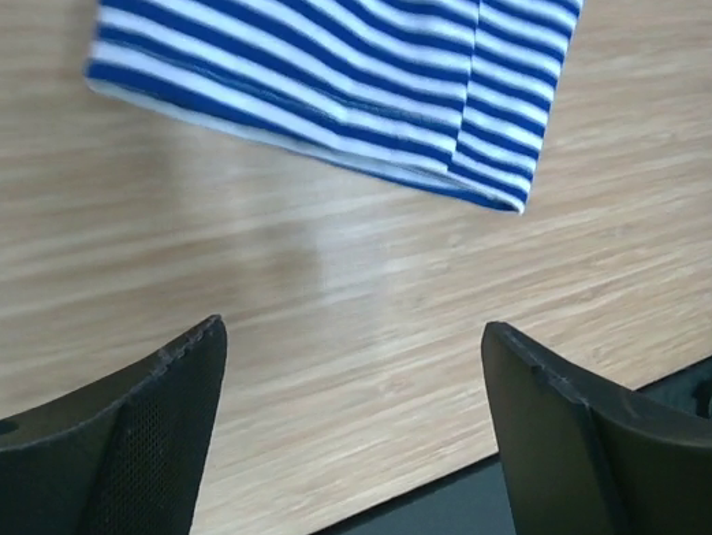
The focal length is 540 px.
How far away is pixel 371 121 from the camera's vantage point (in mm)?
181

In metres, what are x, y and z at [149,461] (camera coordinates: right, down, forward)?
(-0.037, 0.035, 0.096)

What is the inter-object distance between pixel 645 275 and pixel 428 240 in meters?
0.134

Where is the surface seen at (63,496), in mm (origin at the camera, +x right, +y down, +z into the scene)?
(-37, 29, 69)

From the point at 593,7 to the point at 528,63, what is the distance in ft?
0.180

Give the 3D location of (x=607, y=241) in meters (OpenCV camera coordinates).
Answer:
(0.122, -0.013, 0.255)

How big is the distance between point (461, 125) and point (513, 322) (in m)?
0.096

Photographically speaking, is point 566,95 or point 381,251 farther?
point 566,95

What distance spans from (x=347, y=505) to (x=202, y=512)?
59 mm

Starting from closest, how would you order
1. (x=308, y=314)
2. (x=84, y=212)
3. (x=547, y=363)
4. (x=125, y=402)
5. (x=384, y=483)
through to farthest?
(x=125, y=402) < (x=547, y=363) < (x=84, y=212) < (x=308, y=314) < (x=384, y=483)

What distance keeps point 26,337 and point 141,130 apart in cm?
7.1

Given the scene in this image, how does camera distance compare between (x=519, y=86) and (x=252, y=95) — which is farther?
(x=519, y=86)

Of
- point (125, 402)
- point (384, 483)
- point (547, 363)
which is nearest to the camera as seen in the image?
point (125, 402)

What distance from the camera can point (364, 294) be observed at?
20.8cm

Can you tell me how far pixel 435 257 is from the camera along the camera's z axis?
217 mm

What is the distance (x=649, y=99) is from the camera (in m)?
0.250

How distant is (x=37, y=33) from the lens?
0.150 m

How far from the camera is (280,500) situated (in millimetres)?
209

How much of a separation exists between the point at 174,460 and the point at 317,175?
112mm

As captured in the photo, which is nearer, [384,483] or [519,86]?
[519,86]

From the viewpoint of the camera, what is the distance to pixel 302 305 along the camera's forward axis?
0.650ft

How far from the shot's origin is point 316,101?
174 mm

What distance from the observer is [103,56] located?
147 millimetres
